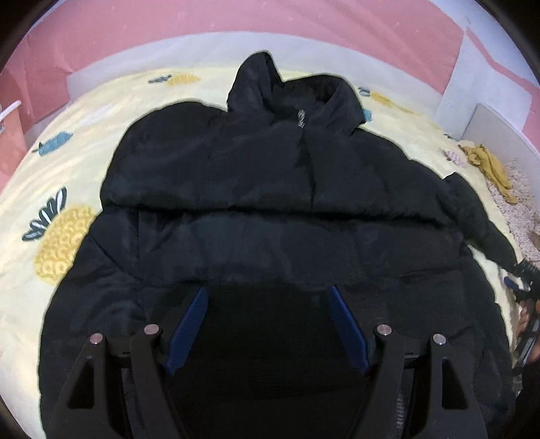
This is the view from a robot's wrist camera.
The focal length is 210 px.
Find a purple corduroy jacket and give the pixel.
Purple corduroy jacket not visible.
distance from camera to pixel [100, 257]? Use cm. Just the number.
11.7
What's the straight distance from pixel [214, 325] over to pixel [408, 224]? Use cm. Just the number.
20.8
